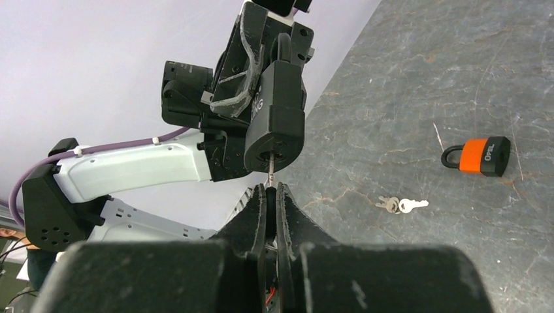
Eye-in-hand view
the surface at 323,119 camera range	672 mm
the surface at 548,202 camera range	280 mm
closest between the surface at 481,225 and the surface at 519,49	the surface at 481,225
